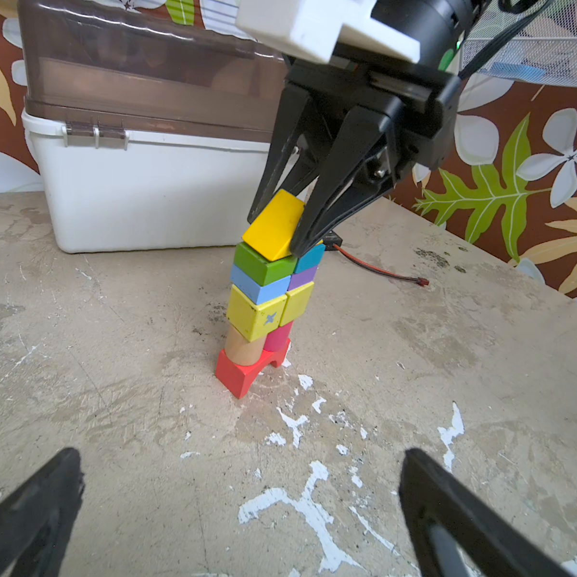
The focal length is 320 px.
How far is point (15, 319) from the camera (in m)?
0.28
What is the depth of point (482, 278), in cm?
52.6
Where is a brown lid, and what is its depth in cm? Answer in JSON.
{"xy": [125, 68], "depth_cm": 29.0}
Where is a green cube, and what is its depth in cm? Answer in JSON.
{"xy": [263, 271], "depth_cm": 20.0}
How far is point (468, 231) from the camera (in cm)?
70.2
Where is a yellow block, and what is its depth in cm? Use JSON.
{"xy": [269, 233], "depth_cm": 20.2}
